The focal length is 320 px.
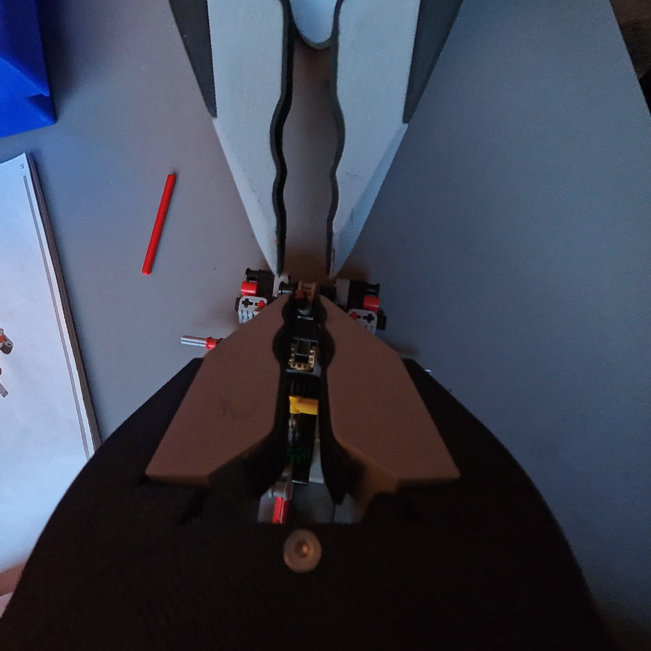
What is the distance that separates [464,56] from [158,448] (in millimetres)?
257

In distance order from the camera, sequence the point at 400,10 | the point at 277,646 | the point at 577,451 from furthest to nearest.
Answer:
1. the point at 577,451
2. the point at 400,10
3. the point at 277,646

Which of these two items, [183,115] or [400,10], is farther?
[183,115]

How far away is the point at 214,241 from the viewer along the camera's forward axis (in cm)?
19.1

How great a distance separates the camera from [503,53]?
19.8 centimetres

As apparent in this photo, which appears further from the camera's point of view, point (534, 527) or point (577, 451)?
point (577, 451)

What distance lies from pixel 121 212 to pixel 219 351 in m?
0.157

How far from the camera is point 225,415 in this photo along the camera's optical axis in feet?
0.248

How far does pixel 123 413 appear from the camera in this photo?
18.4 centimetres

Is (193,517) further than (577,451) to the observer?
No

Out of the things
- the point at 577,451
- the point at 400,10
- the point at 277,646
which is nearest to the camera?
the point at 277,646

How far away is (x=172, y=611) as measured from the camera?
0.137 ft

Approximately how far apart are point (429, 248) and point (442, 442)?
0.465 feet

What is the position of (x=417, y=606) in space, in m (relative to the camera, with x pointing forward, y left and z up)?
(0.045, -0.012, -0.039)

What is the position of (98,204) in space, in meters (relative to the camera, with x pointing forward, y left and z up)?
(0.192, 0.145, 0.076)

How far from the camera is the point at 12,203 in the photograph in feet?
0.617

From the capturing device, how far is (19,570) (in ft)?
0.564

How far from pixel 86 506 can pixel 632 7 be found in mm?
1537

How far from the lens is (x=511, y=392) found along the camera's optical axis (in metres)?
0.184

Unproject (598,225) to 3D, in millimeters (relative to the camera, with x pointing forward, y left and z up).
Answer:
(191, -152, 56)

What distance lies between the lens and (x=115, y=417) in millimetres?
184

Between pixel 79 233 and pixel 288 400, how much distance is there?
170 mm

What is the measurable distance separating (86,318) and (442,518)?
217mm
